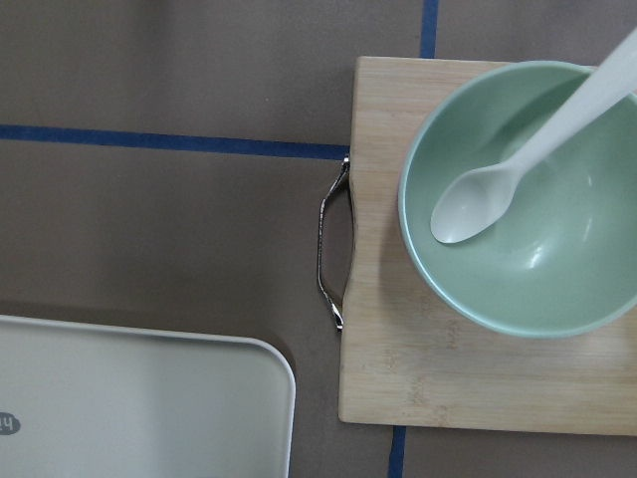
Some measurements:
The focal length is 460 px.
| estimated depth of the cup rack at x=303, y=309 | can't see any cup rack |
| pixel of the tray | x=148, y=398 |
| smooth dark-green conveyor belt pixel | can't see any smooth dark-green conveyor belt |
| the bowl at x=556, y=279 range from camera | 260 millimeters |
